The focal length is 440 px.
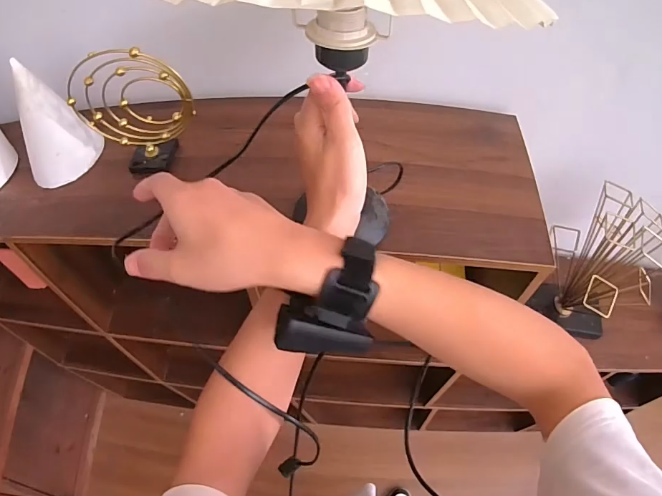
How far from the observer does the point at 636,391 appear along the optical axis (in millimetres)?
1254

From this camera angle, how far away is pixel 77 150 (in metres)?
0.586

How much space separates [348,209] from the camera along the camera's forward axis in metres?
0.368

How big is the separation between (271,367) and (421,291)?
0.160 meters

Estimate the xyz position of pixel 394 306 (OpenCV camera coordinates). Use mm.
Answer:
(41, 38, 285)

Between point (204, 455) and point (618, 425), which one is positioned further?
point (204, 455)

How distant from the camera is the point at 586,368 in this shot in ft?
0.947

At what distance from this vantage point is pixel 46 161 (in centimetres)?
56.0

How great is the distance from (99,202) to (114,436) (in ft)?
4.424

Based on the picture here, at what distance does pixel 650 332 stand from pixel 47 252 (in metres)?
1.396

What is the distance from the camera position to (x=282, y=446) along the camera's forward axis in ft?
5.324

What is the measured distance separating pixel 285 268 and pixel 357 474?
1.636 meters

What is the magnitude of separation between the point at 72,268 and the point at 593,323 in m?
1.168

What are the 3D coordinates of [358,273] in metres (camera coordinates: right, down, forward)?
(0.017, 0.016, 0.278)

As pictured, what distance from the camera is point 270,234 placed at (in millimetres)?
282

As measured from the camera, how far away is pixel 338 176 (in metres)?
0.357

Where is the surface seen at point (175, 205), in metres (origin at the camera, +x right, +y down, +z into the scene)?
(-0.111, -0.032, 0.303)

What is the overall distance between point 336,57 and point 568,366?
0.303m

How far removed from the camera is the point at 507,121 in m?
0.655
